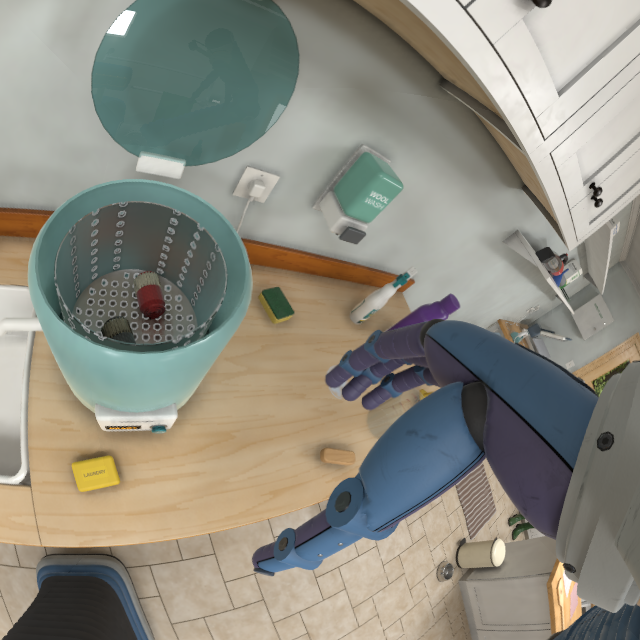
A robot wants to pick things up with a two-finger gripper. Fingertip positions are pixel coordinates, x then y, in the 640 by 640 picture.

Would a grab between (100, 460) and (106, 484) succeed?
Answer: No

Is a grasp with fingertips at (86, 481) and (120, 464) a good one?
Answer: No

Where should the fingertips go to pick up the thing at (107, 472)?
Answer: [[91, 453], [103, 494]]

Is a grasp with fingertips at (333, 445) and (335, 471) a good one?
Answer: Yes

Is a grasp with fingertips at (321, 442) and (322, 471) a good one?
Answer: Yes

